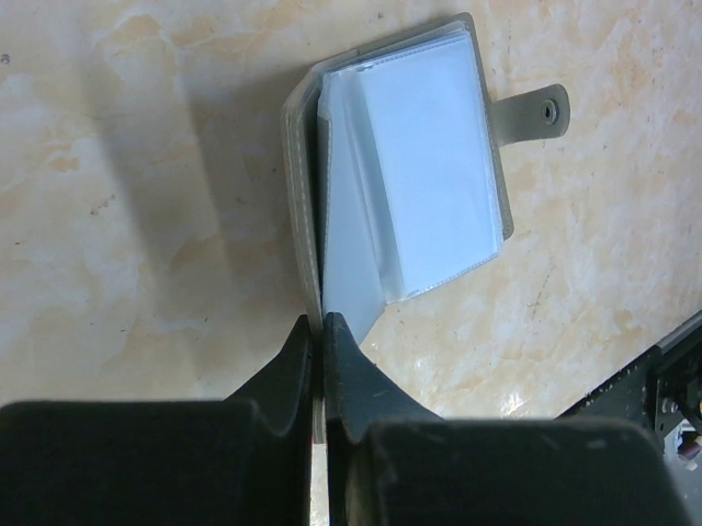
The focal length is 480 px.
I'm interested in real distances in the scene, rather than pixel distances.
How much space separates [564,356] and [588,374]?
40 millimetres

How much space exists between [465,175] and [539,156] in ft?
0.273

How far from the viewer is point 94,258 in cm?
14.1

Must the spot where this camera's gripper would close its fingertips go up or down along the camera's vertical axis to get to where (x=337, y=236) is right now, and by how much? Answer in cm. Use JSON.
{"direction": "up", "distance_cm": 2.8}

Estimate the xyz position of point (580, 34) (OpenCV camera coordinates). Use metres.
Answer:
(0.123, -0.123, 0.261)

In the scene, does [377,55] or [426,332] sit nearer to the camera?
[377,55]

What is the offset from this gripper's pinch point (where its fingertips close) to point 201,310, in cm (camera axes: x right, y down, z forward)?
(-4.4, -0.3, 1.5)

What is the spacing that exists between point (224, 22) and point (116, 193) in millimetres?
65

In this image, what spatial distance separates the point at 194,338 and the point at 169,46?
96mm

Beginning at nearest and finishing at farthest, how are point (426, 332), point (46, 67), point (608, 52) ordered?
point (46, 67) → point (426, 332) → point (608, 52)

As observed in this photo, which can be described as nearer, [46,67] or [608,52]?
[46,67]

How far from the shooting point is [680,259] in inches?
15.46

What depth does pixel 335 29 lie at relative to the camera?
0.572ft

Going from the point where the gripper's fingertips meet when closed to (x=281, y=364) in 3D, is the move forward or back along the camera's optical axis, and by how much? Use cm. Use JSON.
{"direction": "back", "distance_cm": 5.0}

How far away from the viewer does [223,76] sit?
0.153m

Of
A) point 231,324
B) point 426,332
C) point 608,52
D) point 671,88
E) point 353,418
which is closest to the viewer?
point 353,418

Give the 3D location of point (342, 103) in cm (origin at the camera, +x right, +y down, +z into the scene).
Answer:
(-0.3, -5.6, 16.5)

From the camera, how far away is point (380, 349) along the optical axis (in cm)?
21.8

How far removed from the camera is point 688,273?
1.333 feet

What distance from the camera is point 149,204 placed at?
14.7 centimetres

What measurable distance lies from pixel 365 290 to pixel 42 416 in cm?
14.9

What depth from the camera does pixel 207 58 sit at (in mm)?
150

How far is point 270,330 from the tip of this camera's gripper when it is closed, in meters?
0.041

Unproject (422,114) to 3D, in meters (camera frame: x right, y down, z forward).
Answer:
(0.027, -0.057, 0.183)

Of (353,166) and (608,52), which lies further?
(608,52)

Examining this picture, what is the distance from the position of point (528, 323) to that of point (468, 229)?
0.351 feet

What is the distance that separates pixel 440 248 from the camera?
0.199 metres
